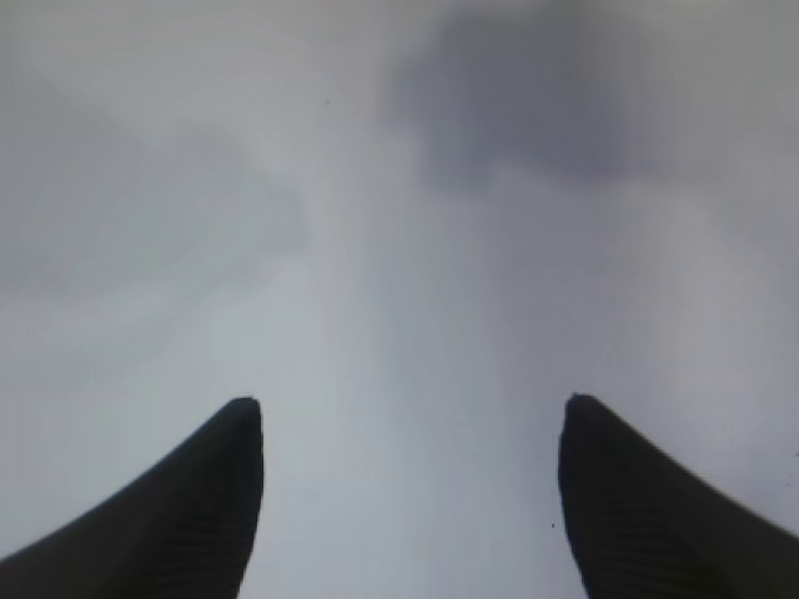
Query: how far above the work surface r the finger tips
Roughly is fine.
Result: I'd estimate 13 cm.
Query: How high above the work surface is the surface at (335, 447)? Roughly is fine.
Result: Its height is 0 cm.
